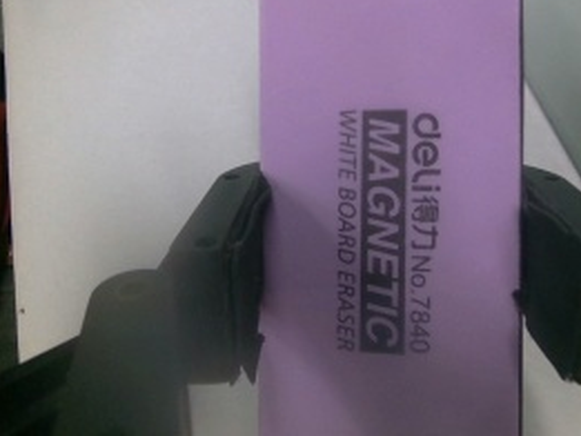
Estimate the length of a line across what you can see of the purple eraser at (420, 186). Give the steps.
True span: about 4.1 cm
Edge pixels: (272, 186), (519, 186)
Span in the image = 519 - 272 = 247 px
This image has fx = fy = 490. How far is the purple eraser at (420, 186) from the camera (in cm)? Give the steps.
Distance from the camera = focal length * true span / span in the image = 490 * 4.1 / 247 = 8.1 cm
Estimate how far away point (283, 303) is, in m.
0.083
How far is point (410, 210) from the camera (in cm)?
7.9
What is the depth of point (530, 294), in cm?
7.8
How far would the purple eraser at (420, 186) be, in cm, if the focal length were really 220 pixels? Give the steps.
Distance from the camera = focal length * true span / span in the image = 220 * 4.1 / 247 = 3.7 cm
